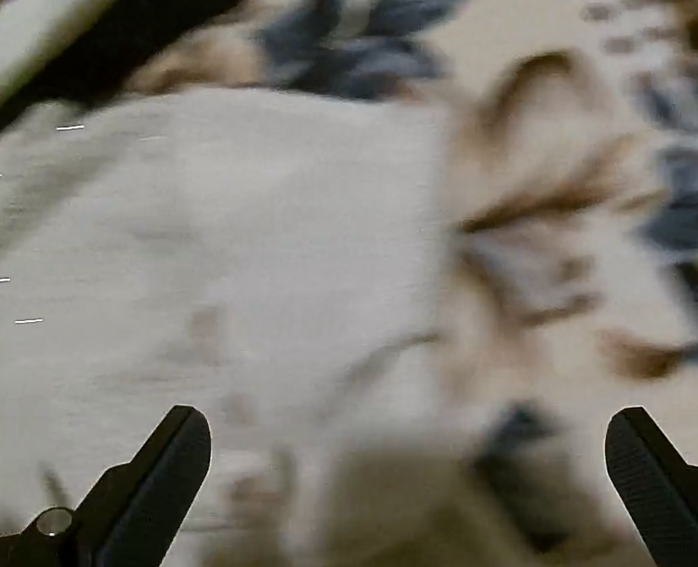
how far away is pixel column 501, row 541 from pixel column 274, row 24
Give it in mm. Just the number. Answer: 265
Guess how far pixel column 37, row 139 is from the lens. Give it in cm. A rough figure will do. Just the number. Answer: 27
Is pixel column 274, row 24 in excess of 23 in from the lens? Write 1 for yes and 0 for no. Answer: 0
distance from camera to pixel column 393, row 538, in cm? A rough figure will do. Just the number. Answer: 19
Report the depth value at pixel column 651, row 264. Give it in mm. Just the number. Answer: 173
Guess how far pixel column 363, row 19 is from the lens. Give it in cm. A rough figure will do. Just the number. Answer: 23
